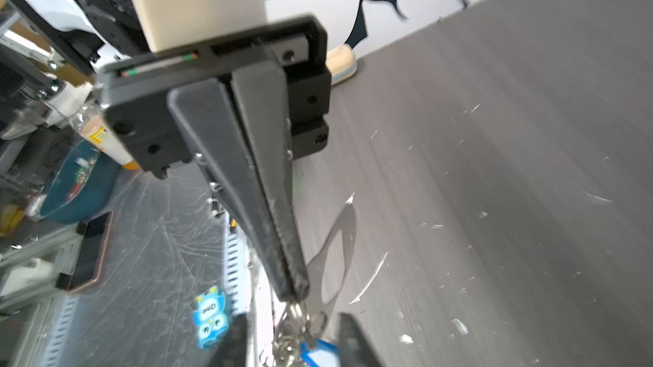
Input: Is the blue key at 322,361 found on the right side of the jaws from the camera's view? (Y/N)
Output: Y.
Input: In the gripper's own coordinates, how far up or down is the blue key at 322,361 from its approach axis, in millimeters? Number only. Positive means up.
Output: -15
